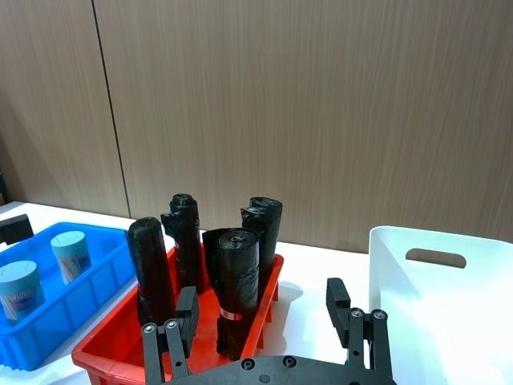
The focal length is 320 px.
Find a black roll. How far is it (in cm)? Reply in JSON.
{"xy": [155, 300], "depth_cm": 38.6}
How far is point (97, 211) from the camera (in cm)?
79.3
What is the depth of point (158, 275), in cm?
38.0
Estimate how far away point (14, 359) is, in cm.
36.1
